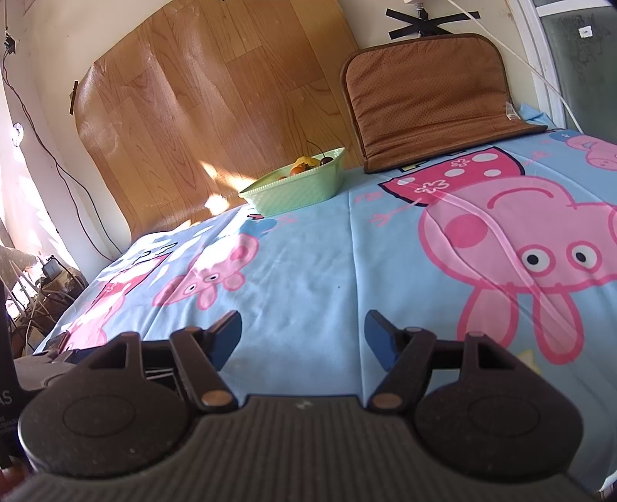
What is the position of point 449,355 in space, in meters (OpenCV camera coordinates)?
(0.046, 0.033, 0.077)

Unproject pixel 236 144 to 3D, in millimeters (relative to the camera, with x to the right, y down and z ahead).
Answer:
(-146, -233, 602)

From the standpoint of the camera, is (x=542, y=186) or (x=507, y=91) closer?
(x=542, y=186)

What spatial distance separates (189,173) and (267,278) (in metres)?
0.497

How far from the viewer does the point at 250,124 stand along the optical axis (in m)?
0.572

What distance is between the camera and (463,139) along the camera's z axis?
1.343 ft

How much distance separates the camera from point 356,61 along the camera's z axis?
1.555 feet

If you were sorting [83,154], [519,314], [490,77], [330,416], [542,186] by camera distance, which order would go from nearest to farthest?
[330,416], [519,314], [542,186], [490,77], [83,154]

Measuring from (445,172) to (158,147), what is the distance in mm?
638

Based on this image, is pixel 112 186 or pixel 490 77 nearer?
pixel 490 77

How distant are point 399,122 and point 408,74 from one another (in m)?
0.104

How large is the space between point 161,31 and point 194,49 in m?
0.115

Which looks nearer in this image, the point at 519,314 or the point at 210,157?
the point at 519,314

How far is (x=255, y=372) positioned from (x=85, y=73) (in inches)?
34.67

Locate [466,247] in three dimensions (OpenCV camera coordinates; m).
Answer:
(0.130, -0.001, 0.200)

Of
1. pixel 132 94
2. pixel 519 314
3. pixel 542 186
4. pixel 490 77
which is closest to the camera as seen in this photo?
pixel 519 314

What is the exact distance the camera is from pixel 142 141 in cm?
61.6

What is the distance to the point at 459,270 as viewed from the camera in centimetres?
18.5

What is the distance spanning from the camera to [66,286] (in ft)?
2.045

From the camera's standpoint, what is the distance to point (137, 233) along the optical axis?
2.484ft

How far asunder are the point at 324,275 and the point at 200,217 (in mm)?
516

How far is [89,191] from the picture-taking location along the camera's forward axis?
2.331ft

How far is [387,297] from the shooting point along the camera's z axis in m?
0.195
